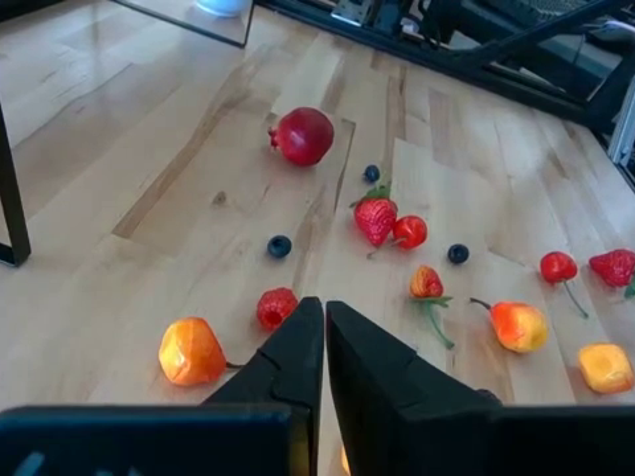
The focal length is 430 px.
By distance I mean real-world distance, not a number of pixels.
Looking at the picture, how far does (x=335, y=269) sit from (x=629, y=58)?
0.625 m

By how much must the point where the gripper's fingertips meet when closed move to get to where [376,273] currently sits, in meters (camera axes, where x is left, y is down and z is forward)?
(-0.040, 0.005, 0.201)

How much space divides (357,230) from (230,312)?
0.432 feet

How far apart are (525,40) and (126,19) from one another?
0.606 metres

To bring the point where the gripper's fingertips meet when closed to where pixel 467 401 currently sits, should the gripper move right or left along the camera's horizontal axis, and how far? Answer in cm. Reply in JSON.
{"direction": "right", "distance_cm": 1.8}

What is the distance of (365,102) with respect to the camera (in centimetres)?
49.7

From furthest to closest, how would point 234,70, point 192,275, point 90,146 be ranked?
point 234,70, point 90,146, point 192,275

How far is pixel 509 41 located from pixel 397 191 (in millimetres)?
479

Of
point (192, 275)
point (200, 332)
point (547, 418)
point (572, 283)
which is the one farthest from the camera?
point (572, 283)

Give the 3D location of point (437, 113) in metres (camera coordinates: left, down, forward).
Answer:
(-0.144, -0.152, 0.533)

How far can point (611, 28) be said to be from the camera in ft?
2.246

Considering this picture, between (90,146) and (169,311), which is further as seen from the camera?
(90,146)

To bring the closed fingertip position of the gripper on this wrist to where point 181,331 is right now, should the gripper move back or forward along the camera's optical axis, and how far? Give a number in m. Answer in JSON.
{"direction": "forward", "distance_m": 0.088}

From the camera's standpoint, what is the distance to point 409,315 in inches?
11.56

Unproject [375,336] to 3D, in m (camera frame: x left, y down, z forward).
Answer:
(-0.011, 0.019, 0.083)

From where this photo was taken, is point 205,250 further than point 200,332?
Yes

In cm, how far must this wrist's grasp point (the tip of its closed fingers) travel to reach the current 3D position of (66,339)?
15.9

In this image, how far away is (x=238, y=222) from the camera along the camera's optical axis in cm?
30.0

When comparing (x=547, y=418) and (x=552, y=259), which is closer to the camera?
(x=547, y=418)

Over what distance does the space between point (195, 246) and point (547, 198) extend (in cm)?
37.9

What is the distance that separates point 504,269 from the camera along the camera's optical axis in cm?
36.4

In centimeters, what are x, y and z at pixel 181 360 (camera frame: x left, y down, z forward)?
(6.3, 5.6, 19.2)

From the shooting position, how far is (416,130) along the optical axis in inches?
19.23

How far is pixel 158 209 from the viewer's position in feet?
0.927

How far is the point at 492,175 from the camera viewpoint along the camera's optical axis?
1.543 feet

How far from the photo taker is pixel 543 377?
29.2 centimetres

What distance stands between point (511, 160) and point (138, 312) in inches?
17.43
